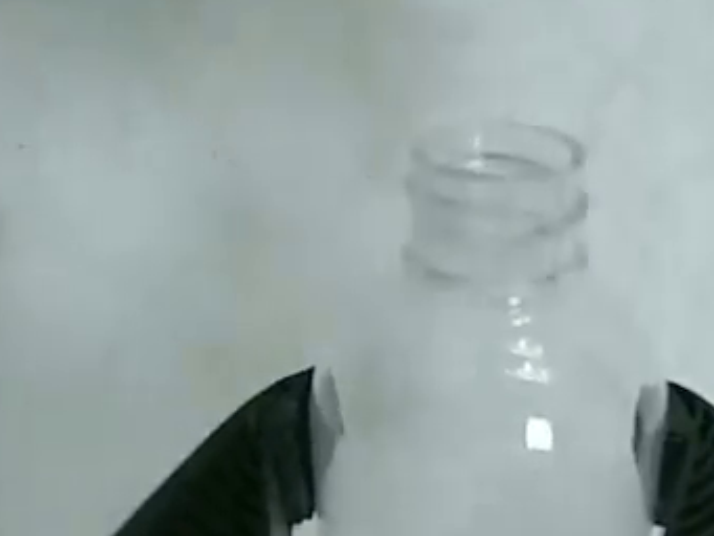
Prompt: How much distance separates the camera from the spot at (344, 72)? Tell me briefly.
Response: The range from the camera to the spot at (344, 72) is 6.9 in.

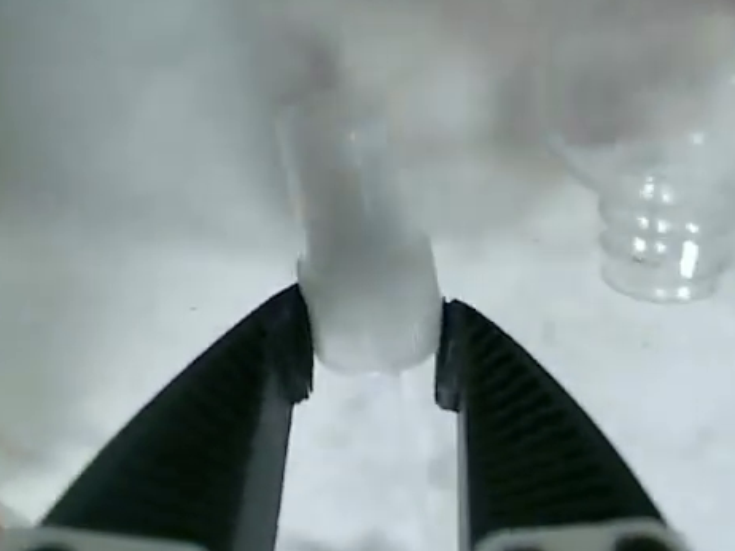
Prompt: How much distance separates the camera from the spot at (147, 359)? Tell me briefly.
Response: The range from the camera to the spot at (147, 359) is 5.8 in.

